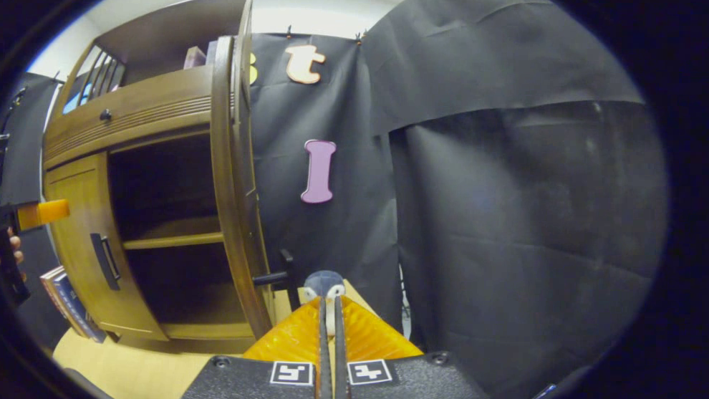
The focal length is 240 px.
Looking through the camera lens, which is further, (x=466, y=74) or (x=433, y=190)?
(x=433, y=190)

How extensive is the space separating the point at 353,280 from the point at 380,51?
48.1 cm

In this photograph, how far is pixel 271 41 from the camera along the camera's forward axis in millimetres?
339

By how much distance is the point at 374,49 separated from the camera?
35.3 cm

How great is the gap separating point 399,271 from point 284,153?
0.973ft

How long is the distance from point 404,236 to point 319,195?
0.508 feet

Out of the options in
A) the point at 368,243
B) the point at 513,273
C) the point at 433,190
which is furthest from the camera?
the point at 368,243

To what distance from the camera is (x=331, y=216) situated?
377mm

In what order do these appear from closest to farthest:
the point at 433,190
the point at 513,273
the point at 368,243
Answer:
1. the point at 513,273
2. the point at 433,190
3. the point at 368,243

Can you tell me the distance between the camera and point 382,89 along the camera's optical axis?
350 mm

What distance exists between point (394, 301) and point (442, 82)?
40.7 cm

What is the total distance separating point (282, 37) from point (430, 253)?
1.765 feet

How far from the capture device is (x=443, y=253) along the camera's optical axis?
26.6cm

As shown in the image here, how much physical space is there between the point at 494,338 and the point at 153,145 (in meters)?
0.388

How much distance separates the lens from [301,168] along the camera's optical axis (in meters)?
0.347

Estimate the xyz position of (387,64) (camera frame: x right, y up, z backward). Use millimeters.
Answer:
(63, 258, -323)

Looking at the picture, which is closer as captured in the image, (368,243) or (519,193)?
(519,193)

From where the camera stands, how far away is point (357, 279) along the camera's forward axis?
39.1 centimetres

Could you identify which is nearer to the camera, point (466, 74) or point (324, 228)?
point (466, 74)

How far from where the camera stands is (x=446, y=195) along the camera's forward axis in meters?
0.256

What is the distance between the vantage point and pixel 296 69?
1.125 ft

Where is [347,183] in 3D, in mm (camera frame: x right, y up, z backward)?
(-11, 30, -384)

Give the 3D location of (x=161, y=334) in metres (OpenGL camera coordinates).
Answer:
(-0.148, -0.121, -0.099)
